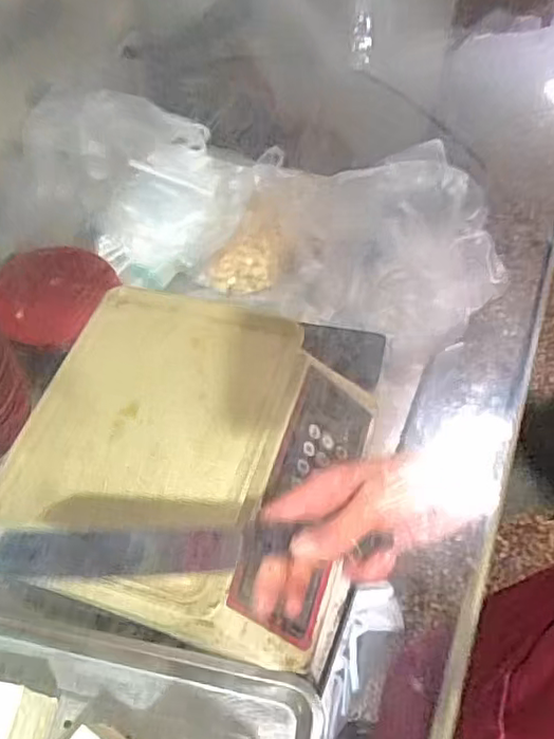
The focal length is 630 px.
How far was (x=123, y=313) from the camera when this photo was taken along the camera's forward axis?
2.271 feet

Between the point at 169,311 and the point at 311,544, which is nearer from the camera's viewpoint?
the point at 311,544

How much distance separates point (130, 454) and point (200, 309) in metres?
0.189

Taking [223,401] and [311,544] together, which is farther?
[223,401]

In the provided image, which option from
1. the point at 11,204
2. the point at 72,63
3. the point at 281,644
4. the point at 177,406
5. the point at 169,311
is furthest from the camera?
the point at 72,63

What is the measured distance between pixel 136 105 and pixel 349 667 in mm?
785

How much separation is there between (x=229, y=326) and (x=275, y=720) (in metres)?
0.384

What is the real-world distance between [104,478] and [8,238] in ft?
1.321

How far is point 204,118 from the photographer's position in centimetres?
130.3

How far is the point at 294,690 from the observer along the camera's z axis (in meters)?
0.523

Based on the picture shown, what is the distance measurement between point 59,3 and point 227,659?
1181mm

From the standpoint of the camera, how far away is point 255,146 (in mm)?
1279

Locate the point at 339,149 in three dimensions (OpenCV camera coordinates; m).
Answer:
(0.105, -0.376, 1.183)

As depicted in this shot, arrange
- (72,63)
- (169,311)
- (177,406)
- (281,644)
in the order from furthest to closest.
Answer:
(72,63) > (169,311) > (177,406) > (281,644)

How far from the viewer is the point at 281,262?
882 millimetres

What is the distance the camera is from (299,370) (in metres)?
0.663

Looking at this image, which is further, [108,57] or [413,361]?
[108,57]

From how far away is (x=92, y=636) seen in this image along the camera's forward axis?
21.45 inches

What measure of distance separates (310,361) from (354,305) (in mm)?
196

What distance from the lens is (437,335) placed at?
2.595ft

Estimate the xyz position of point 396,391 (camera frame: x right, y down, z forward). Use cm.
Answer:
(14.4, 3.1, 78.9)

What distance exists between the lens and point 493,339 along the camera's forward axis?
2.606ft

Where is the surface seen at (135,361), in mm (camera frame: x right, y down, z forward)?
(-149, -7, 657)
